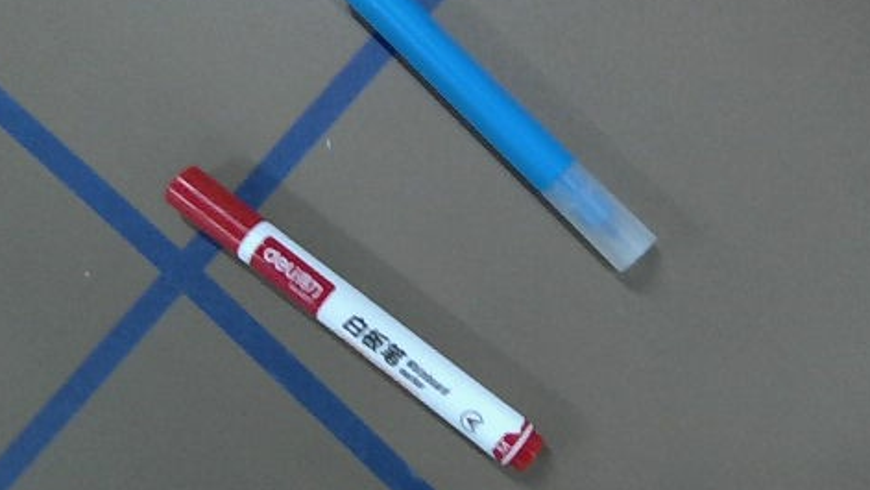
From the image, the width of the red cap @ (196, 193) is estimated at 0.016 m.
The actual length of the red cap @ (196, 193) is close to 0.029 m.
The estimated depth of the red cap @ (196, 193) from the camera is 0.272 m.
